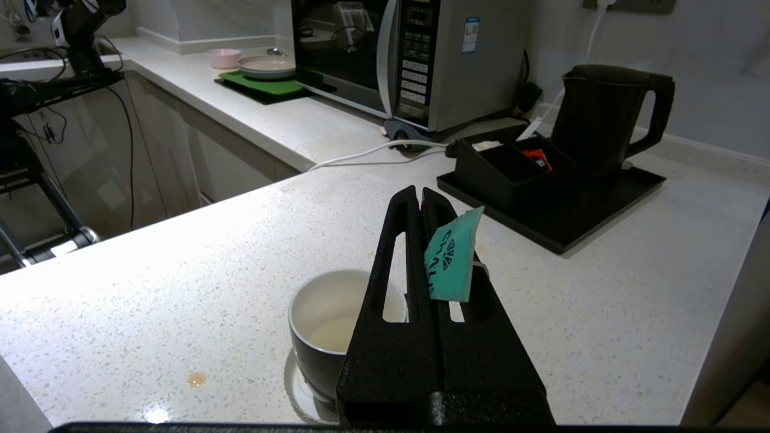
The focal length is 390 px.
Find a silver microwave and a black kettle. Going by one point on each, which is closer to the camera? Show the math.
Silver microwave: pixel (412, 59), depth ≈ 76.2 cm
Black kettle: pixel (605, 89), depth ≈ 60.4 cm
Compare the depths: 60.4 < 76.2
Closer: black kettle
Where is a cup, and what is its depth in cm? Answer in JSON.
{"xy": [325, 307], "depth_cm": 34.1}
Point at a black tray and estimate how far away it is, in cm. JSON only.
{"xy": [557, 217], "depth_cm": 59.9}
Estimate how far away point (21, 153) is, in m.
1.027
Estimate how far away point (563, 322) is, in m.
0.432
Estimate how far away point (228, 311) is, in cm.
42.4
